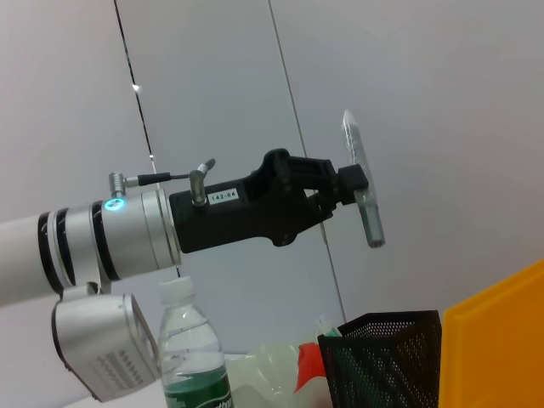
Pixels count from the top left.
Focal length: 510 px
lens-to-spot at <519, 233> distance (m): 0.54
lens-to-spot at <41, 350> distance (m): 0.83
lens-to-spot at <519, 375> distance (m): 0.38
